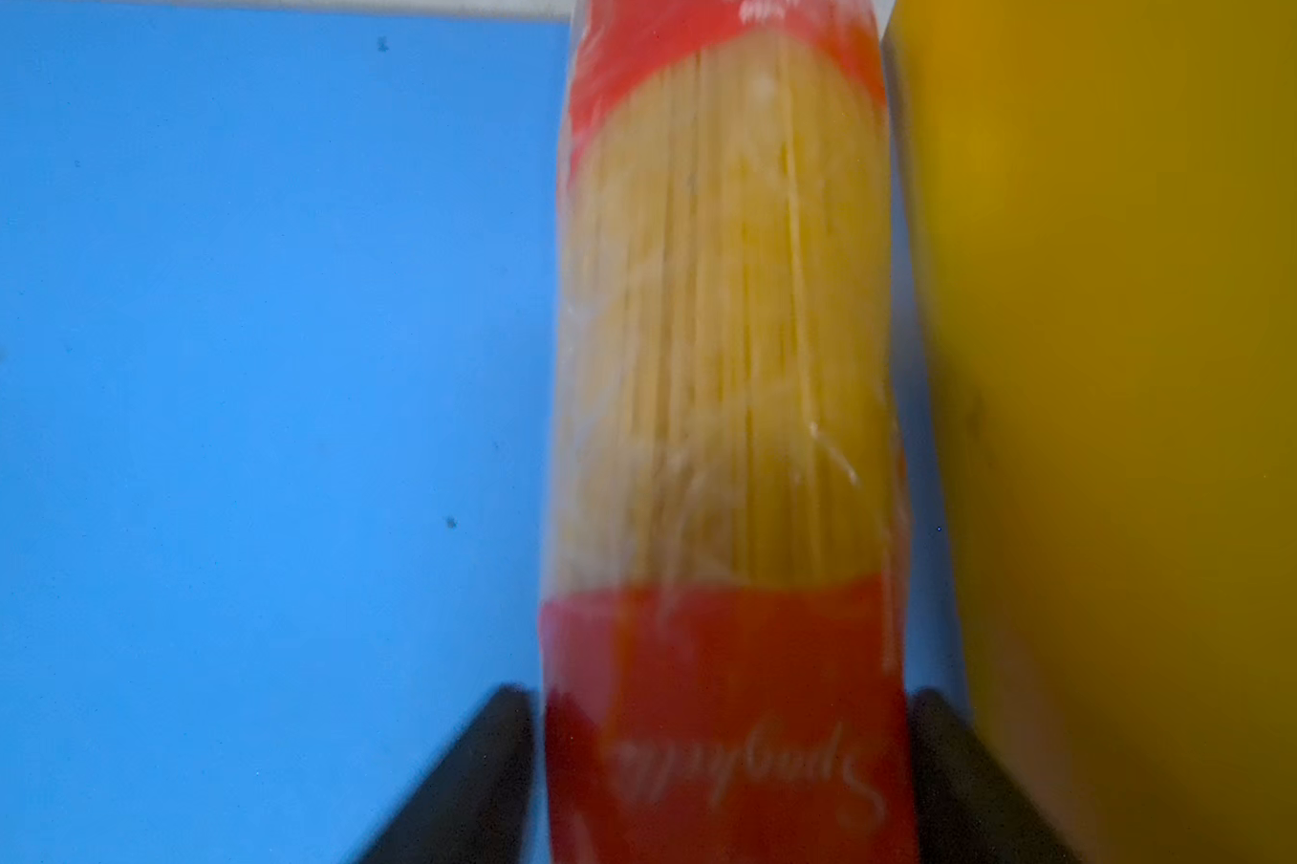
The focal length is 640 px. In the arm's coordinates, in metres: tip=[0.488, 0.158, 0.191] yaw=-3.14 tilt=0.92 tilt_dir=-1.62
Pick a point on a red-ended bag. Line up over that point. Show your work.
Red-ended bag: at (726, 330)
Spot straight below the gripper: (711, 714)
Error right in the image: about 0.001 m
Error up in the image: about 0.048 m
Image right, in the arm's axes = (cos(yaw), sin(yaw)) = (cos(-3.14), sin(-3.14)) = (-1.000, -0.002)
Image up, in the arm's axes = (-sin(yaw), cos(yaw)) = (0.002, -1.000)
Move = error right * image right + error up * image up = 0.001 * (-1.000, -0.002) + 0.048 * (0.002, -1.000) = (-0.001, -0.048) m
New position = tip + move = (0.488, 0.158) + (-0.001, -0.048) = (0.487, 0.110) m
Length of the move = sqrt((-0.001)^2 + (-0.048)^2) = 0.048 m
Lined up already (within 0.02 m)? 0.048 >= 0.02, so no
